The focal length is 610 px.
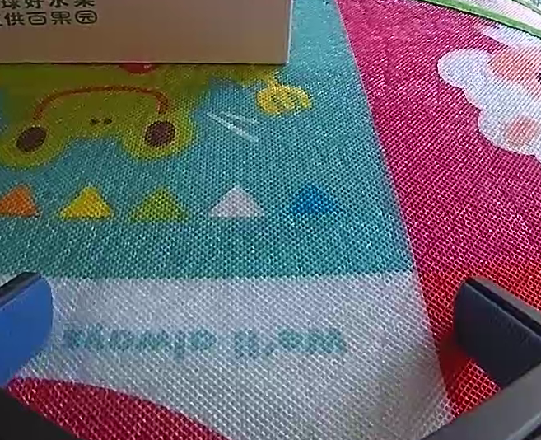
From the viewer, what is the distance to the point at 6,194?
0.597ft

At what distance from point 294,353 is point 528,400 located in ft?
0.272

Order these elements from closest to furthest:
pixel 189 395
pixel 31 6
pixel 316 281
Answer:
pixel 189 395 < pixel 316 281 < pixel 31 6

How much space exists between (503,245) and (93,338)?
117mm

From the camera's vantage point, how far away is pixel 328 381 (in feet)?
0.469

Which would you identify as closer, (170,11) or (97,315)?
(97,315)

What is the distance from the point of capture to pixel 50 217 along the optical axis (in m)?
0.177

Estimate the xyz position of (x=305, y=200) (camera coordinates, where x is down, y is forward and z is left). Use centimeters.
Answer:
(-0.6, 18.7, -1.1)

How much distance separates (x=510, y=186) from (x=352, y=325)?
0.257 ft

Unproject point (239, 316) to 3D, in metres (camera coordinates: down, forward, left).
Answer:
(0.025, 0.156, 0.008)

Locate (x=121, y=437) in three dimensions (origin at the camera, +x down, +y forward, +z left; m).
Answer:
(0.050, 0.131, 0.033)

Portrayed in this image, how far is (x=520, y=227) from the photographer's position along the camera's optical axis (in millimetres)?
178

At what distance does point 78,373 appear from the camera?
14.2 centimetres

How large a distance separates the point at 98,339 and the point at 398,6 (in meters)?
0.216

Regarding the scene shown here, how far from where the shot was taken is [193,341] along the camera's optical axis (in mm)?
151

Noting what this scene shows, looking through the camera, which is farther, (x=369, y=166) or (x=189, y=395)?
(x=369, y=166)

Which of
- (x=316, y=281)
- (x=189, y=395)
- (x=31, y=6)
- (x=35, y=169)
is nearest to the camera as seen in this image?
(x=189, y=395)

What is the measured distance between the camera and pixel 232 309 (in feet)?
0.517

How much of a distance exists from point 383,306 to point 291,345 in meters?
0.027

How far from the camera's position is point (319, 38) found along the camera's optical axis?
25.6 cm

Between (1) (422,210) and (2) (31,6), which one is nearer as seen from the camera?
(1) (422,210)

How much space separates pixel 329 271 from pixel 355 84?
9.3cm

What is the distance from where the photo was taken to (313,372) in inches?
5.71
